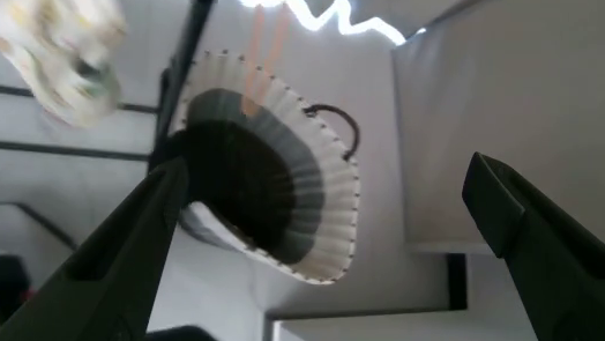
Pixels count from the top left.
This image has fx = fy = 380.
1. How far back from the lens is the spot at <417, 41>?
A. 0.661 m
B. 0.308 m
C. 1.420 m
C
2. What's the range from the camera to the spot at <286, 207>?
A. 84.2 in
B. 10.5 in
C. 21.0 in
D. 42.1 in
D
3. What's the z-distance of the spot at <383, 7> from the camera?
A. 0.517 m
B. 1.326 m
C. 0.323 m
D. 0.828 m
B
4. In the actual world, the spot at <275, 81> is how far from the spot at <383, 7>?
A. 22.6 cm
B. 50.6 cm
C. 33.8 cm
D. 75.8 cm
D
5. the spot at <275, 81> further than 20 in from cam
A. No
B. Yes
B
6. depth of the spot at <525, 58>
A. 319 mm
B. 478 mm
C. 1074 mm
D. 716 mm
C
